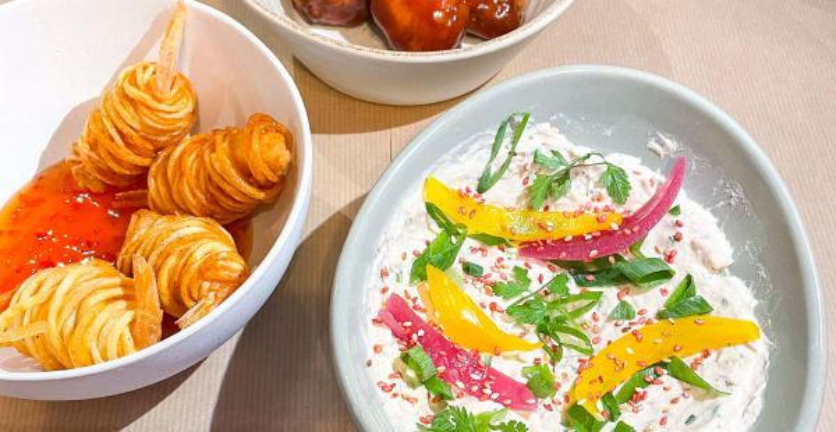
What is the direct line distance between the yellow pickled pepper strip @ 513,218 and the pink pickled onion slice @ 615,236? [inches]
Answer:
approximately 1.4 in
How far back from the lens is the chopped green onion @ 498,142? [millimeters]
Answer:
approximately 343 mm
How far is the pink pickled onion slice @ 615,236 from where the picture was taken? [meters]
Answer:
approximately 0.333 m
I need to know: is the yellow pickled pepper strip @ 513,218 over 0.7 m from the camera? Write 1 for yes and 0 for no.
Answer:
0
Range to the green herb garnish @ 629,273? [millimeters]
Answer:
approximately 324 mm
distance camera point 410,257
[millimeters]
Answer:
approximately 326 mm
